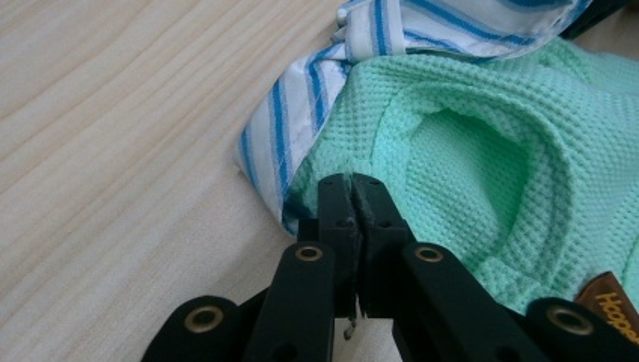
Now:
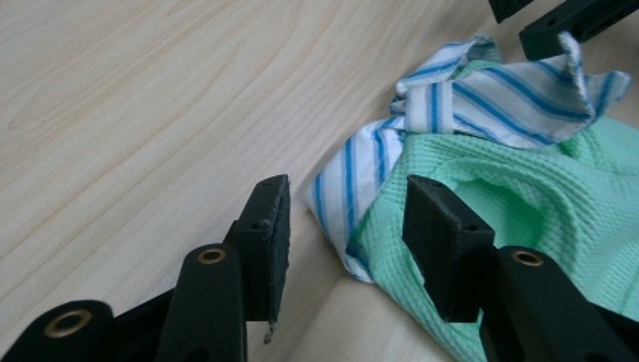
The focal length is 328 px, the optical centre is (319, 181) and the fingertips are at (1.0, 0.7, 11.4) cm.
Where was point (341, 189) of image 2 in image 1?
[270, 140]
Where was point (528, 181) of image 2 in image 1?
[501, 107]
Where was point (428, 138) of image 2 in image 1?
[375, 62]
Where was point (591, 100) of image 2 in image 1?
out of view
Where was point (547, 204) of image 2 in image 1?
[529, 135]
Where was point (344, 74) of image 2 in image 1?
[297, 7]
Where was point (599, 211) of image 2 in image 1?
[592, 136]
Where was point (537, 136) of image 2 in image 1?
[510, 38]
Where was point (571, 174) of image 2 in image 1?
[555, 90]
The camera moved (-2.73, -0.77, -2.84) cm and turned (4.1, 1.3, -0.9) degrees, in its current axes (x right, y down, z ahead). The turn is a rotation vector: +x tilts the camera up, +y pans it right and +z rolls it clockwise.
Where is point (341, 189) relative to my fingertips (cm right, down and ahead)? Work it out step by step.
In image 1: (270, 140)
Lens distortion: small
Without the rotation = (270, 140) rotated by (-4.1, -1.3, 0.9) degrees = (263, 163)
Parallax in x = 263 - 341 = -78 px
Pixels from centre = 263 - 319 = -56 px
Depth = (focal length × move right - pixels from centre × move ahead) / parallax = (328 × (-2.73) - (-56) × (-2.84)) / (-78) = (-895.44 - 159.04) / (-78) = -1054.48 / (-78) = 13.5 cm
Right of the camera = (x - centre x) × depth / focal length = (341 - 319) × 13.5 / 328 = 0.9 cm
Down from the camera = (y - centre y) × depth / focal length = (189 - 181) × 13.5 / 328 = 0.3 cm
From the fingertips = (right, down, depth) - fingertips = (0.9, 0.3, 13.5) - (1.0, 0.7, 11.4) = (-0.1, -0.4, 2.1) cm
Between the fingers? no
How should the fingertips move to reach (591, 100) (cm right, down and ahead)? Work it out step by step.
In image 1: out of view, so can't triangulate
Depth by eye ≈ 12.0 cm
Right of the camera ≈ 10.1 cm
Down from the camera ≈ -3.0 cm
From the fingertips = (right, down, depth) - fingertips = (10.1, -3.0, 12.0) - (1.0, 0.7, 11.4) = (9.1, -3.7, 0.6) cm
Between the fingers? no
